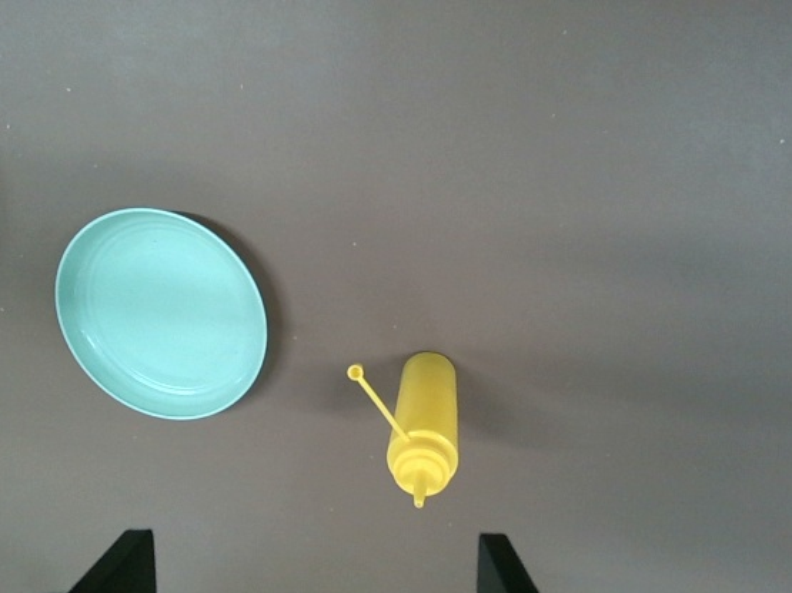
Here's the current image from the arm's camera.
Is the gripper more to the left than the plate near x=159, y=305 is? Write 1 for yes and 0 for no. 0
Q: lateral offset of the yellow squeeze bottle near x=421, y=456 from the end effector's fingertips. 5.4 centimetres right.
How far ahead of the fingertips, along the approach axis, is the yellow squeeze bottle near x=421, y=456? Roughly 19.2 centimetres.
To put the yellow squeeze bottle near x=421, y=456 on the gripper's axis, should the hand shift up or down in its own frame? Down.
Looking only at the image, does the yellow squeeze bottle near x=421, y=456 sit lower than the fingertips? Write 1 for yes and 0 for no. 0.
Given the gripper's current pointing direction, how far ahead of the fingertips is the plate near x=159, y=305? Roughly 35.1 centimetres.
